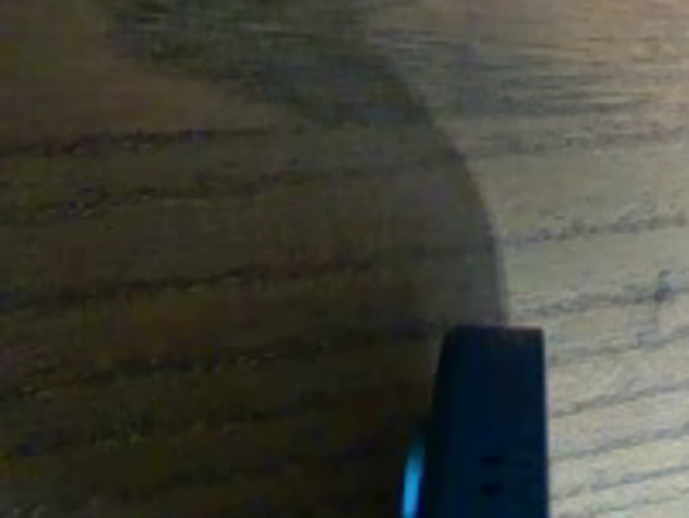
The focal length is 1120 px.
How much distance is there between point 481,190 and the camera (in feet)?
0.280

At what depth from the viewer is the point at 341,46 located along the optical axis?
0.251ft

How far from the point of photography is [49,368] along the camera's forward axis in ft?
0.249

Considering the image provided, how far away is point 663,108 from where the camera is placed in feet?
0.295

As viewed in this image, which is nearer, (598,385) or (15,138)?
(15,138)

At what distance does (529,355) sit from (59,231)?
0.035 metres

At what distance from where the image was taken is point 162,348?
7.9cm

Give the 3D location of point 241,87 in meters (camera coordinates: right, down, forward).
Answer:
(-0.006, -0.011, 0.075)

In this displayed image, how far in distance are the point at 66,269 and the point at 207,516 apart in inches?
0.89

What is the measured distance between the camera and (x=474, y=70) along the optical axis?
0.082 metres

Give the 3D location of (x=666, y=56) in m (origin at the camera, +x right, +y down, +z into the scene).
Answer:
(0.026, -0.017, 0.088)

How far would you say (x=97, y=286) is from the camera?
0.075m

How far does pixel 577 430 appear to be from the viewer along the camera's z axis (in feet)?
0.323

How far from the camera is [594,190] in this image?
0.090m

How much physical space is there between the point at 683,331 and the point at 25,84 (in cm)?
6.1

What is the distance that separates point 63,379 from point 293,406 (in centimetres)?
1.7

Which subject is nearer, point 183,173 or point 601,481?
point 183,173

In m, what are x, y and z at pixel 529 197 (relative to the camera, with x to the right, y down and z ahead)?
(0.015, -0.005, 0.088)

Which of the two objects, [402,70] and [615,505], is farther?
[615,505]
